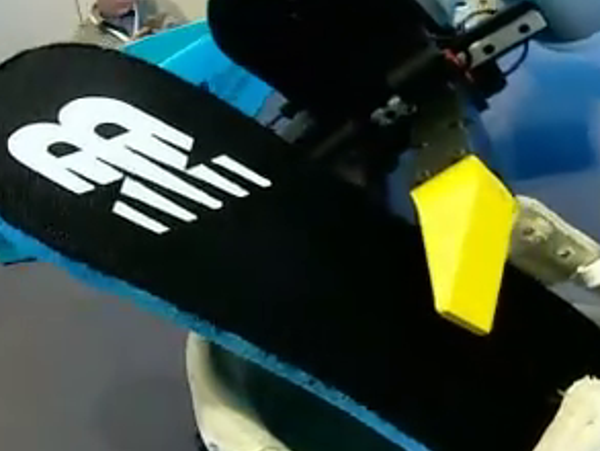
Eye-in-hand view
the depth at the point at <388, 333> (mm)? About 92 millimeters from the camera.
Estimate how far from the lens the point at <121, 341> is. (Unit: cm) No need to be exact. Approximately 30 centimeters.
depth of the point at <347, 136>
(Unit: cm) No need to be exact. The point at <347, 136> sits about 16 centimeters away.
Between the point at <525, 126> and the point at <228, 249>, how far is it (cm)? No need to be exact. Somewhere around 45 centimeters.
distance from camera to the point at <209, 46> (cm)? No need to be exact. Maybe 44 centimeters.
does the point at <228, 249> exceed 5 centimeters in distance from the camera yes
